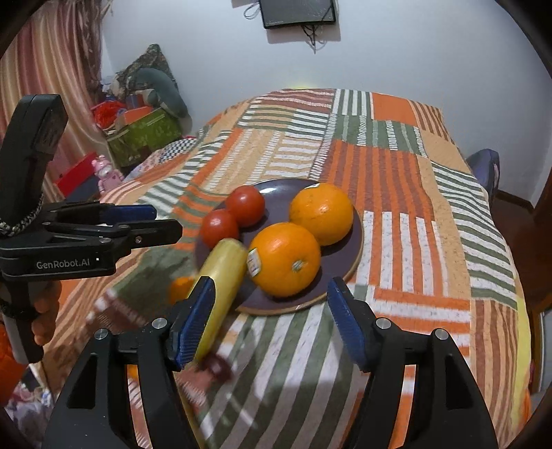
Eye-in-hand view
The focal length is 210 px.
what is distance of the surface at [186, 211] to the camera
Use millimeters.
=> 307
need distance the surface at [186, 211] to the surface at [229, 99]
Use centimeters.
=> 125.7
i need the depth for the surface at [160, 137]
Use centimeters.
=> 130.0
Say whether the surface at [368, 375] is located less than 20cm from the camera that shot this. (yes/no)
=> Yes
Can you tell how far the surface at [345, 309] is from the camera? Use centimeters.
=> 8.6
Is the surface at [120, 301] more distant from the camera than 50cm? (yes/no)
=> No
